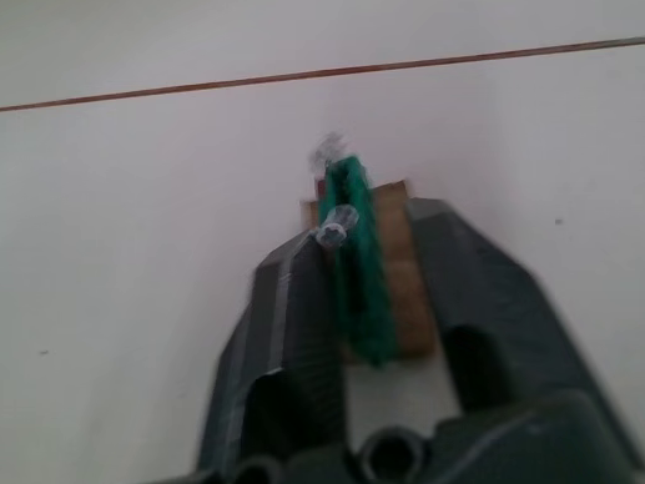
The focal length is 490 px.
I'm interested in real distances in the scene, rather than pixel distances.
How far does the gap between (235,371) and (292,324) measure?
0.011m

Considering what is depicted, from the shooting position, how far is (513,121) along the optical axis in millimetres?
127

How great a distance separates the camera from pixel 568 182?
0.373 feet

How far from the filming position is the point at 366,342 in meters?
0.097

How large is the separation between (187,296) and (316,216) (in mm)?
41

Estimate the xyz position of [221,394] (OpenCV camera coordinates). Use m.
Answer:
(-0.015, 0.022, 0.073)

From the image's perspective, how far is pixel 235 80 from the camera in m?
0.176

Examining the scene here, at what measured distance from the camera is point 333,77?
15.9 centimetres

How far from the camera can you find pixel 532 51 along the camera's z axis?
0.453ft

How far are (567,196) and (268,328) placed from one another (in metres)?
0.077

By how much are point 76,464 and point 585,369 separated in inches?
4.41

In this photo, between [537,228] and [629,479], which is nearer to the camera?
[629,479]

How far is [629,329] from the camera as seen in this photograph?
0.094 m

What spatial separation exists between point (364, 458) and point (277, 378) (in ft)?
0.051

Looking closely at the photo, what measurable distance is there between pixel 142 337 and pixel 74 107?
12.6 centimetres

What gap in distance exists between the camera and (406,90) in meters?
0.145

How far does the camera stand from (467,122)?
0.131 metres

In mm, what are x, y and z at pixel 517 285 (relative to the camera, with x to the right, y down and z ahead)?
(28, 6, 73)

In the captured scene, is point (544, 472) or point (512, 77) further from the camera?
point (512, 77)

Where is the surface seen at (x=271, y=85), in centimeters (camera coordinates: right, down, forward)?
(-1.8, -5.4, 16.8)
